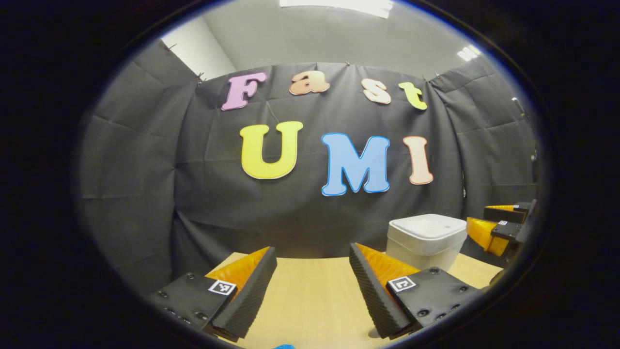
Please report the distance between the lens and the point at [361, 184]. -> 644 mm
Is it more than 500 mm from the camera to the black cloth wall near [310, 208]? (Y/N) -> Y
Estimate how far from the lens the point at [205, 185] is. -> 679 mm
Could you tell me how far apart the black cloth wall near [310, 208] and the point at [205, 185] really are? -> 554 mm
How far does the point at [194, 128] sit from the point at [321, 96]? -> 754 mm
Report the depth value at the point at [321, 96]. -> 653 mm
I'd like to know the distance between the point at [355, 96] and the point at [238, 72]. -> 778 mm
